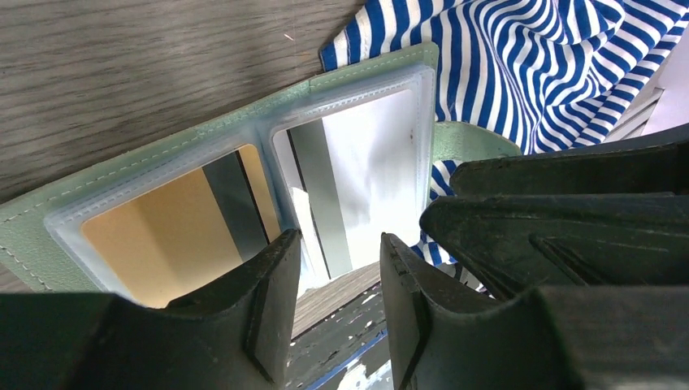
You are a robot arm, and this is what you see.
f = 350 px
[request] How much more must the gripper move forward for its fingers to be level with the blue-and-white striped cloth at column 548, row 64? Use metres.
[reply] 0.091 metres.
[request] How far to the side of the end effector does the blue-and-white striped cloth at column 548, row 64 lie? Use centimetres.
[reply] Right: 11.2 centimetres.
